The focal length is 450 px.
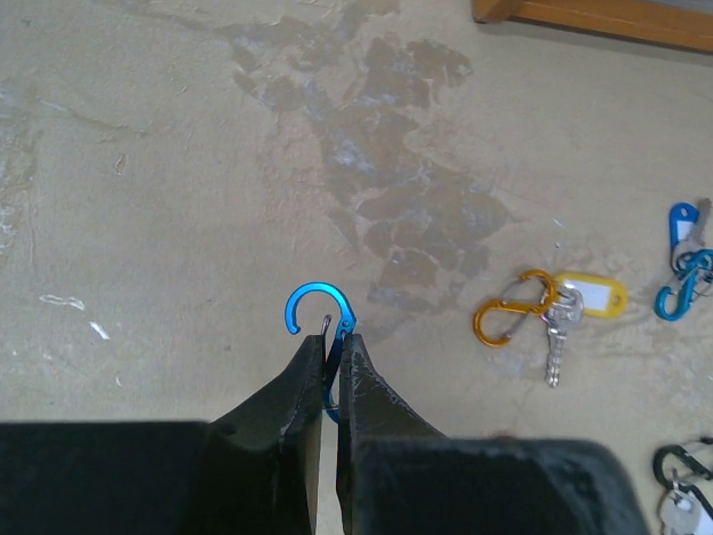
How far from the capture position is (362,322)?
0.705 feet

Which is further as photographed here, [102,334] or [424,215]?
[424,215]

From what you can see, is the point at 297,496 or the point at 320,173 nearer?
the point at 297,496

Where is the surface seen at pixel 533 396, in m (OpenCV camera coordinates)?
(0.093, 0.068, 0.231)

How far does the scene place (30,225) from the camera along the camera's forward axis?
18.6cm

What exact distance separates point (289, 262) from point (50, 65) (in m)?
0.135

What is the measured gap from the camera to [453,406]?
0.724ft

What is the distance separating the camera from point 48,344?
183 mm

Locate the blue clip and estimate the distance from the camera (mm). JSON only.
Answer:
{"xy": [317, 310], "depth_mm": 211}

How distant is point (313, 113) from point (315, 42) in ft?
0.124

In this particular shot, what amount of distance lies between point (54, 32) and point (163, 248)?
0.353 ft

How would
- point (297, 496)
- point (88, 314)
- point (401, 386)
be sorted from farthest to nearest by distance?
point (401, 386), point (88, 314), point (297, 496)

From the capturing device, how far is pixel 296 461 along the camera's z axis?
0.060 m

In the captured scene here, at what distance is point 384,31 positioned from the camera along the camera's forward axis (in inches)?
9.23

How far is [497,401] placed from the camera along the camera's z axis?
22.6 centimetres

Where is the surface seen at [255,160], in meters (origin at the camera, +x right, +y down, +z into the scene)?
(-0.048, -0.051, 0.211)

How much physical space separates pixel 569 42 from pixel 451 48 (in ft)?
0.256

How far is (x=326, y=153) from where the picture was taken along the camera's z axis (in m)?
0.220
